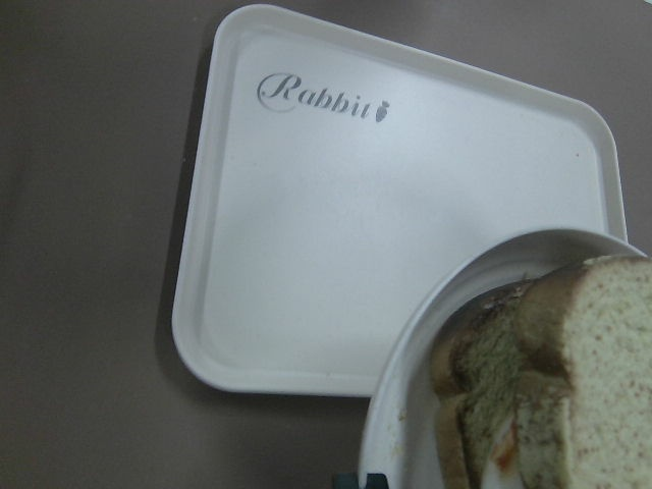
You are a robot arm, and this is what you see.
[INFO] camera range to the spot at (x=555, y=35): 39.3 centimetres
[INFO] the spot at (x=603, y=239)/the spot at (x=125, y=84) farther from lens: The spot at (x=125, y=84)
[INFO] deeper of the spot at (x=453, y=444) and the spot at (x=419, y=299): The spot at (x=419, y=299)
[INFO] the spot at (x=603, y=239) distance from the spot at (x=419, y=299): 10.7 centimetres
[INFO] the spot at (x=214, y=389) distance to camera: 23.8 centimetres
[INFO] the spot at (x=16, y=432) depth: 20.6 centimetres
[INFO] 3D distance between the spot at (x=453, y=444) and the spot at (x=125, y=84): 24.1 centimetres
